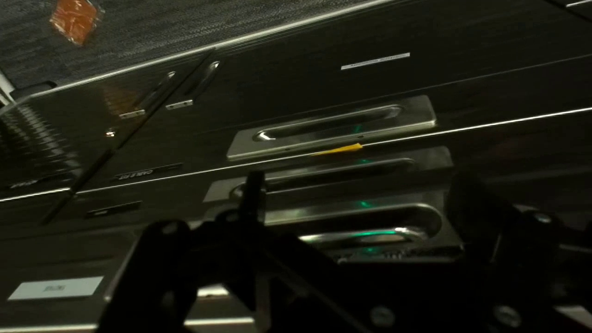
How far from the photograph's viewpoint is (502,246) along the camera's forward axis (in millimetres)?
97

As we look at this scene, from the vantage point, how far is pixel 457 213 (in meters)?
0.154

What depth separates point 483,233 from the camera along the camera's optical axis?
0.439 feet

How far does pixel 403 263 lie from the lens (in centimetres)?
9.5

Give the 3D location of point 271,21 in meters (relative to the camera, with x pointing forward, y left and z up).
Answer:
(0.800, 0.061, 0.345)

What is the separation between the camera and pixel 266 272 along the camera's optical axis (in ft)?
0.307

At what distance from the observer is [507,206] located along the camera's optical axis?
126 mm

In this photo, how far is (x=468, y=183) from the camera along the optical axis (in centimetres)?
14.6

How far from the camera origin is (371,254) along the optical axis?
18.0cm

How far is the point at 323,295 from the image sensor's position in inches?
2.92
